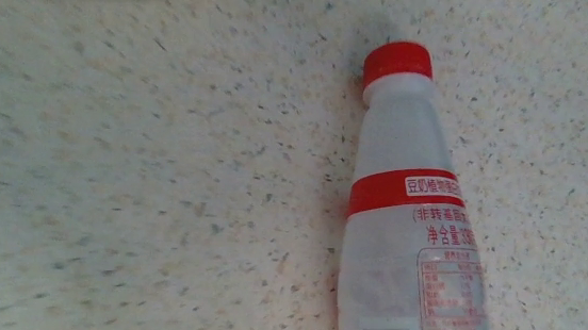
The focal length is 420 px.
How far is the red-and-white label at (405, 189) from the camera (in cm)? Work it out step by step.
Physical size ≈ 4.1 cm
Edge pixels: (350, 194), (458, 186)
Apparent size = sqrt((458 - 350)^2 + (194 - 186)^2) = 108 px
Depth = focal length * physical size / apparent size = 420 * 4.1 / 108 = 15.9 cm
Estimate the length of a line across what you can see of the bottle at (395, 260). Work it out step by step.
Physical size ≈ 5.0 cm
Edge pixels: (341, 262), (478, 257)
Apparent size = sqrt((478 - 341)^2 + (262 - 257)^2) = 137 px
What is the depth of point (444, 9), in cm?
22.1
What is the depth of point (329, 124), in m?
0.19
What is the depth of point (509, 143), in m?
0.23
